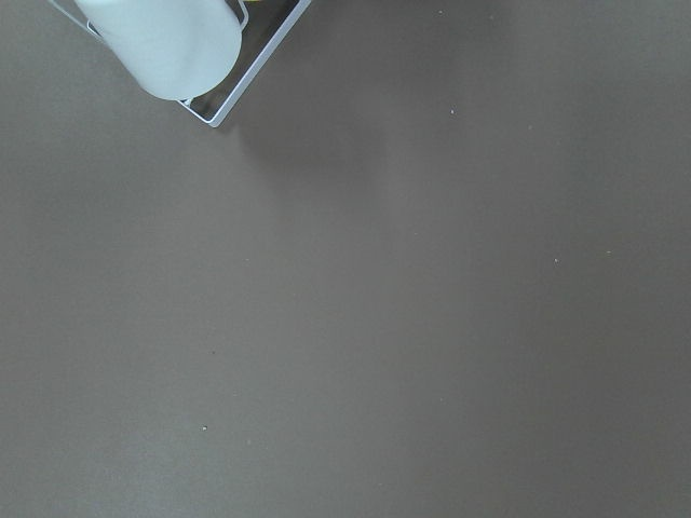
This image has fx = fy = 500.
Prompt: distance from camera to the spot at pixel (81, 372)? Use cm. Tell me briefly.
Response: 41.5 cm or so.

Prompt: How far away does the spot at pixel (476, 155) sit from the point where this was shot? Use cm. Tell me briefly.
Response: 38.9 cm.

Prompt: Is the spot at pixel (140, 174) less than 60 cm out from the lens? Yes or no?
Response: yes

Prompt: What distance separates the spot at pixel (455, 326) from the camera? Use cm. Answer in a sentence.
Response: It's 39.1 cm away.

